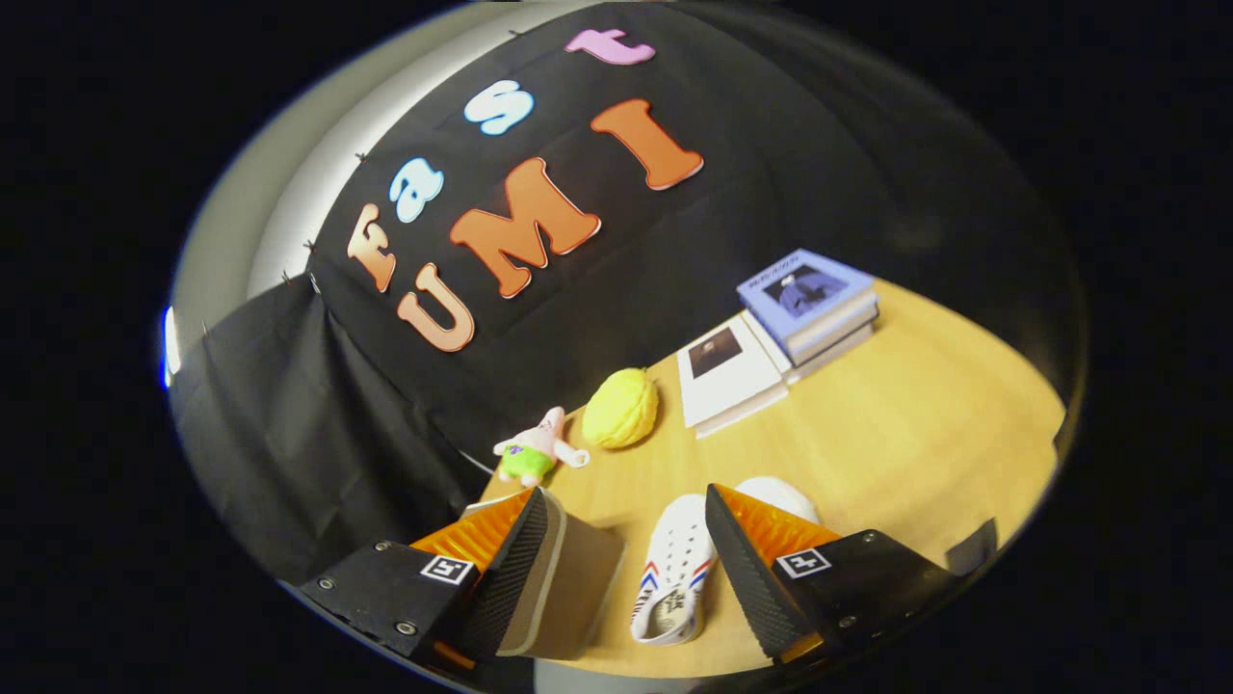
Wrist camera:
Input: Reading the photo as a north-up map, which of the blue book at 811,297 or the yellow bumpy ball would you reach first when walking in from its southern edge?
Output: the yellow bumpy ball
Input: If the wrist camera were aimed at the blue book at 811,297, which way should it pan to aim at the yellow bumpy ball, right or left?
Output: left
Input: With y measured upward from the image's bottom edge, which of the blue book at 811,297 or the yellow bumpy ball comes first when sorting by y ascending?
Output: the yellow bumpy ball
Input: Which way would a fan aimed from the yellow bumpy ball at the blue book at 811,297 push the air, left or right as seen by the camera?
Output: right
